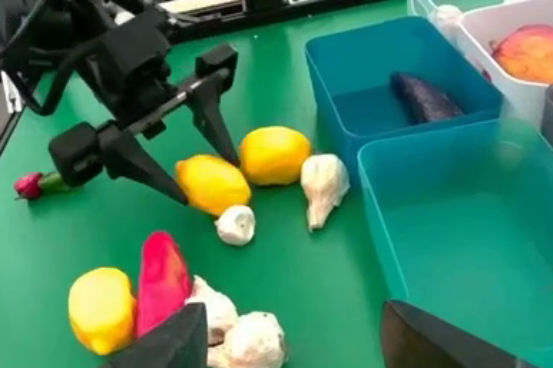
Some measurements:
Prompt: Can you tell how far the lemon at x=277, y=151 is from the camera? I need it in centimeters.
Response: Approx. 40.6 cm.

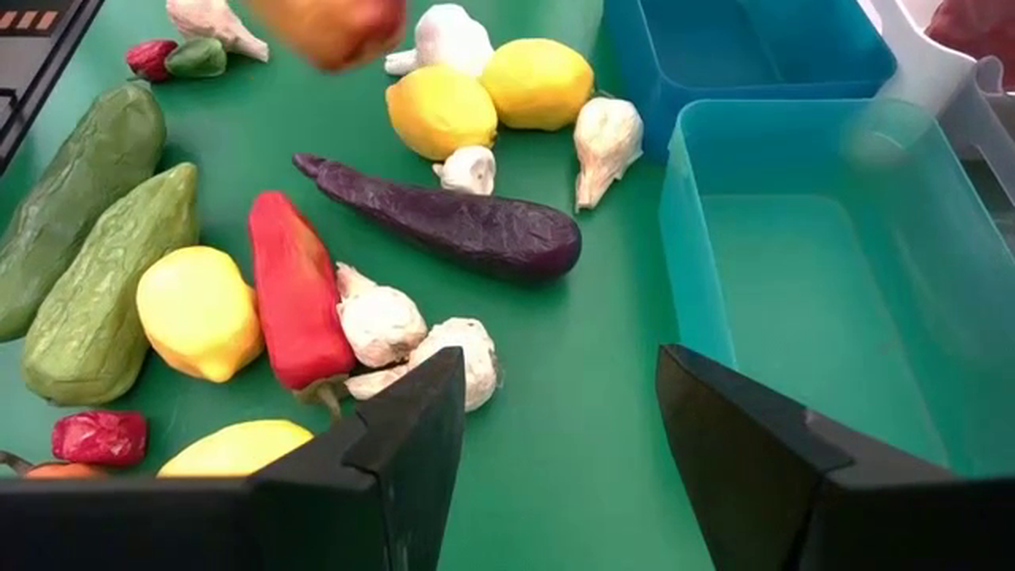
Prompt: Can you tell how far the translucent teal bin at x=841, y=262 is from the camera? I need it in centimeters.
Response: Approx. 28.2 cm.

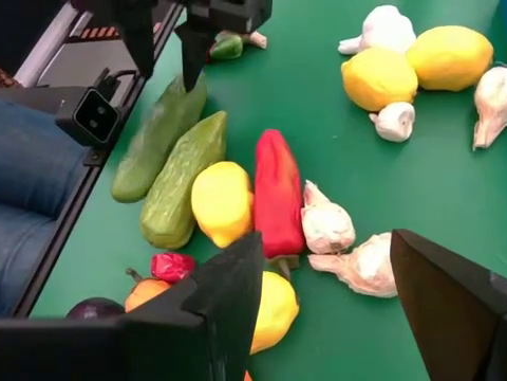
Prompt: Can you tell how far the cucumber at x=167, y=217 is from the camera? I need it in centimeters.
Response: Approx. 26.3 cm.

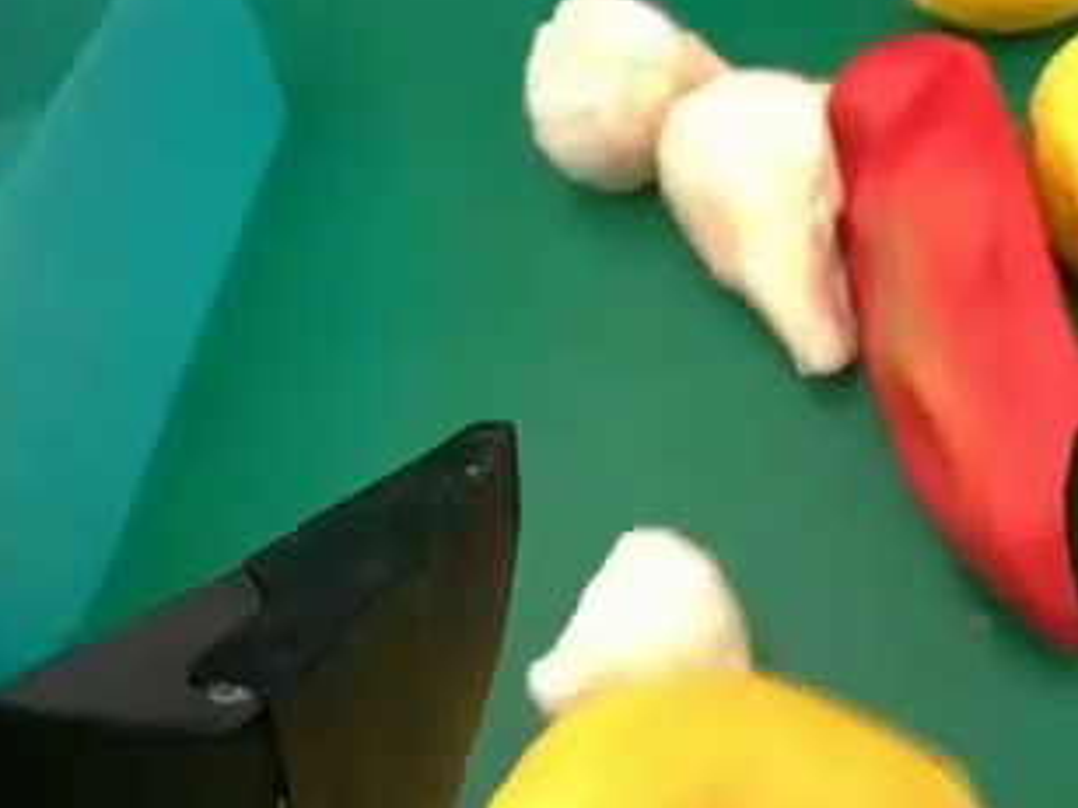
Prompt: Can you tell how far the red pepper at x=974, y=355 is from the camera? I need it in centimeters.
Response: Approx. 18.0 cm.

